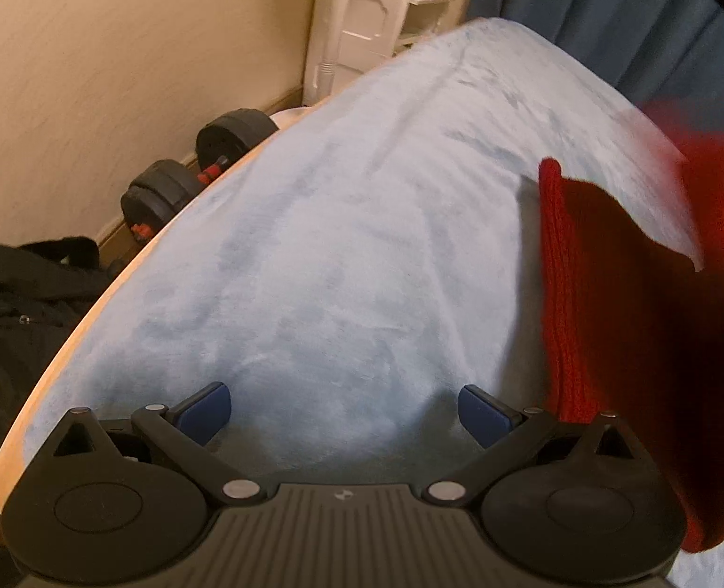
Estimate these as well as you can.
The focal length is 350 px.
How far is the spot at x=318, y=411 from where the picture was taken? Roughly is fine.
The spot at x=318, y=411 sits about 15 centimetres away.

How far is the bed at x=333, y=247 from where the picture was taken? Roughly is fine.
The bed at x=333, y=247 sits about 20 centimetres away.

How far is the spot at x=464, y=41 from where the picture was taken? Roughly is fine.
The spot at x=464, y=41 sits about 50 centimetres away.

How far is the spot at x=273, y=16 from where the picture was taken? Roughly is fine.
The spot at x=273, y=16 sits about 62 centimetres away.

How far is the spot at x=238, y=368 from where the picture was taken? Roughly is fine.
The spot at x=238, y=368 sits about 15 centimetres away.

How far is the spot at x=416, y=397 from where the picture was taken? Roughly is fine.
The spot at x=416, y=397 sits about 16 centimetres away.

